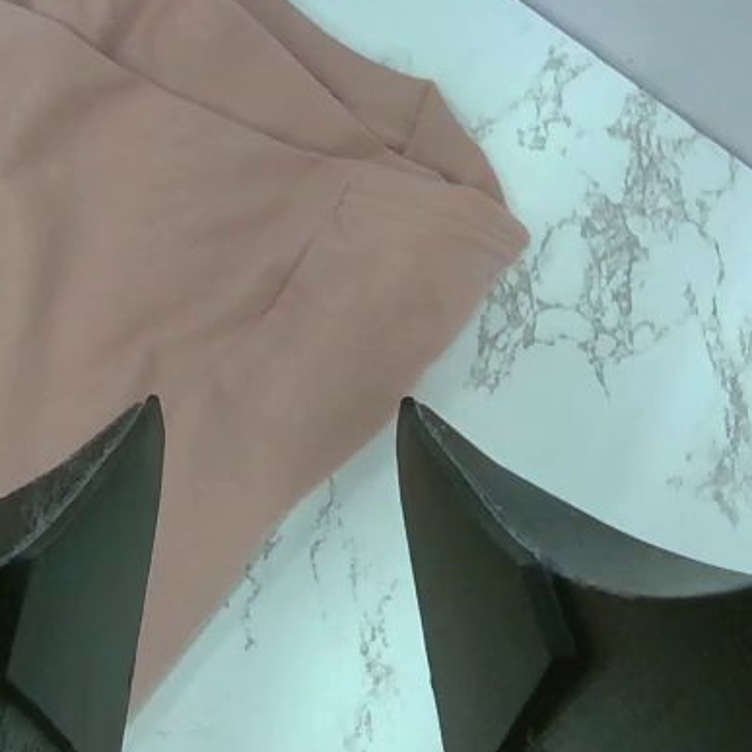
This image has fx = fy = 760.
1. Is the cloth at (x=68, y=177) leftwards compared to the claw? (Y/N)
Y
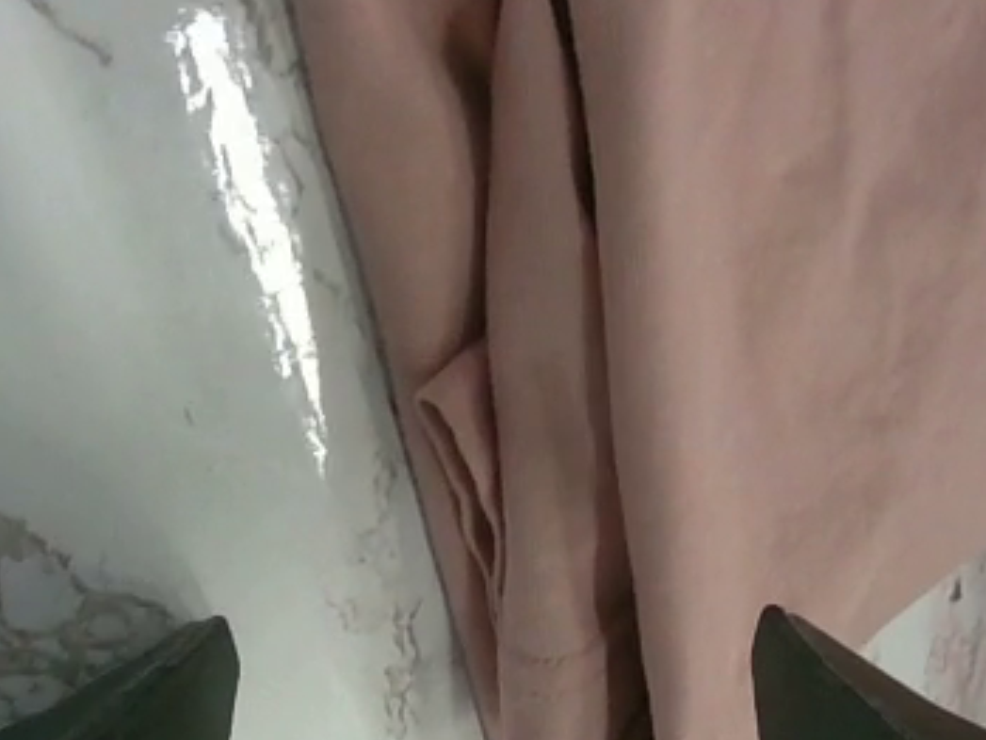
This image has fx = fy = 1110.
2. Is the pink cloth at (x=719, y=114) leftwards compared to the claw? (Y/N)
N
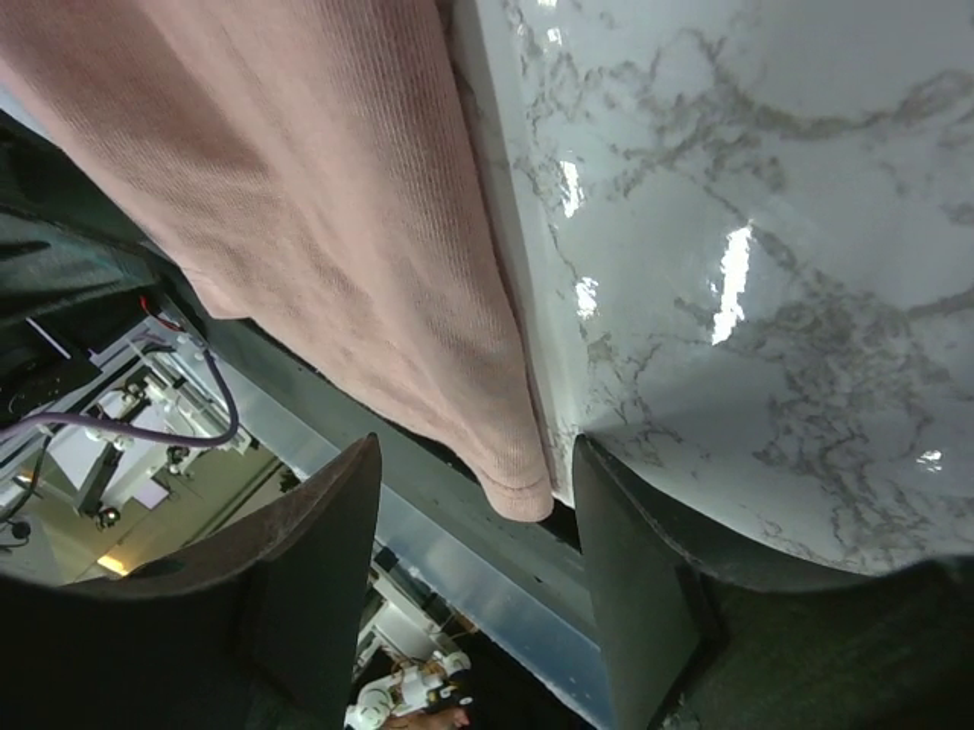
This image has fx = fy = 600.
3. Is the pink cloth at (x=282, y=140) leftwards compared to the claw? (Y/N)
Y
